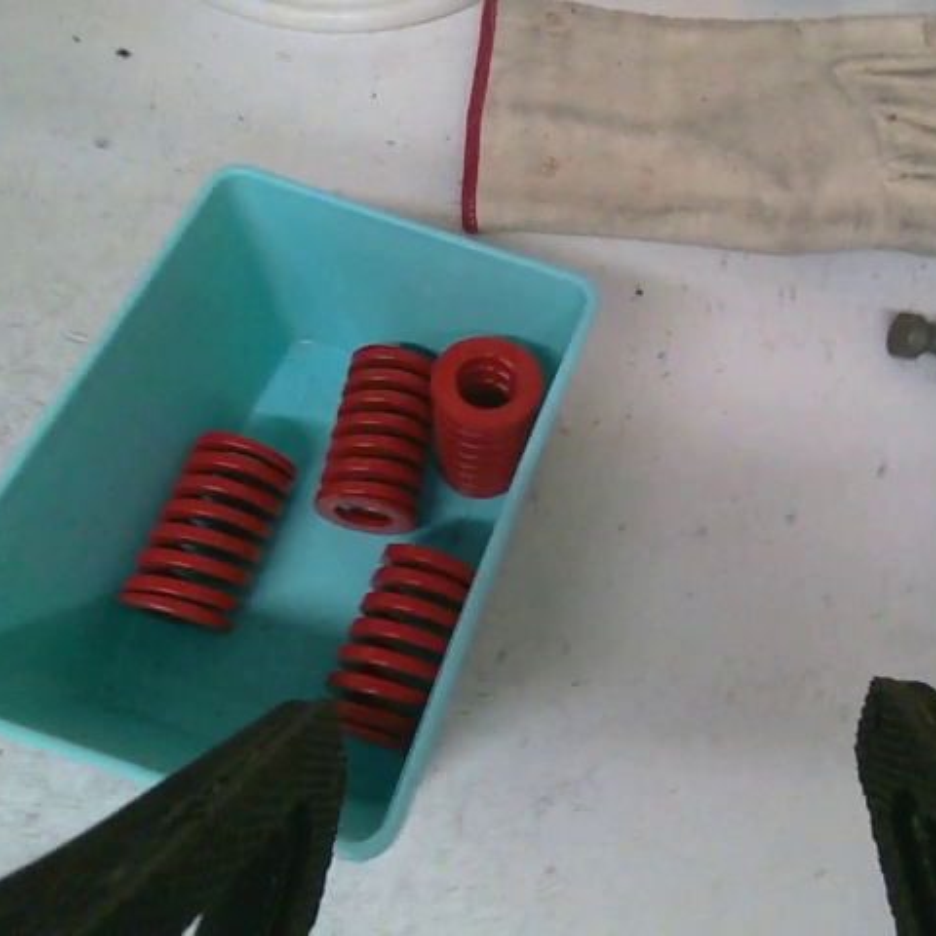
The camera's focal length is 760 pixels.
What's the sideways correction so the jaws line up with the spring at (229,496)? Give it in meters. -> 0.100m left
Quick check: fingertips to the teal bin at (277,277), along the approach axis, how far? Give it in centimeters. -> Roughly 16.0cm
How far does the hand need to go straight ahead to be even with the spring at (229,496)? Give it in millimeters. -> Roughly 109mm
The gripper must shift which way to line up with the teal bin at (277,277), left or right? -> Left
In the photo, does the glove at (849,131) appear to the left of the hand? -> No
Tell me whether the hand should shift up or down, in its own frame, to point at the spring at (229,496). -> Down
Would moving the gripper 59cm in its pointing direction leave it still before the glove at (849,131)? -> No
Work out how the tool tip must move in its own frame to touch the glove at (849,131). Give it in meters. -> 0.101m right / 0.056m up / 0.259m forward
